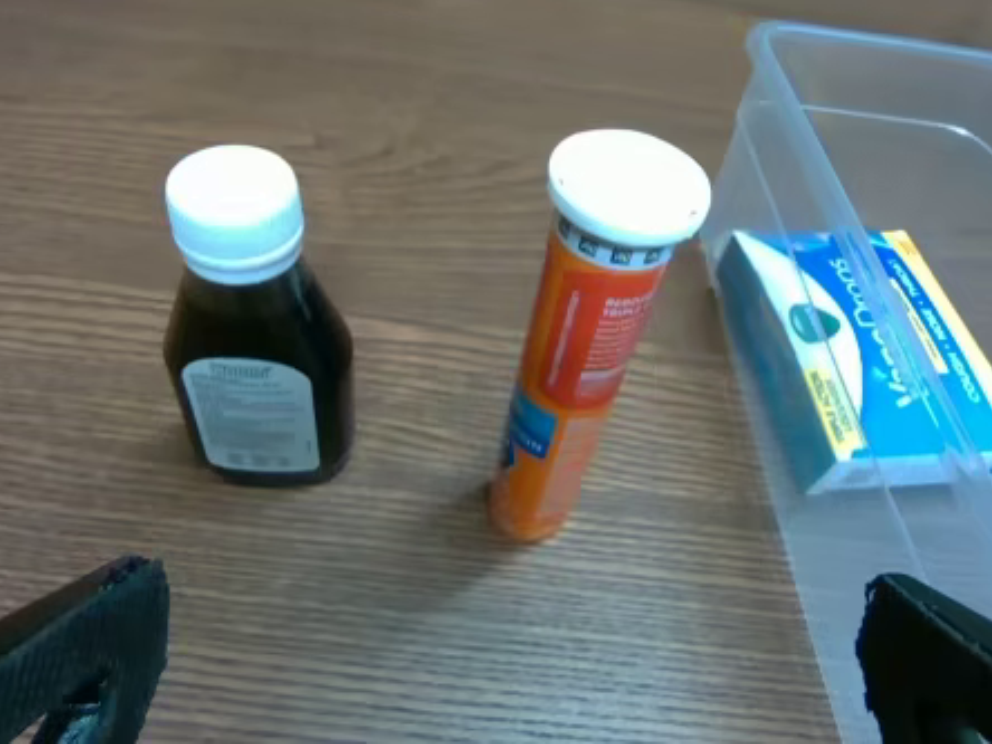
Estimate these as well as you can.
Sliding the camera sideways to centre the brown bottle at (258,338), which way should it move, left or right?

left

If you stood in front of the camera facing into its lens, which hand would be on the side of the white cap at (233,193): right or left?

right

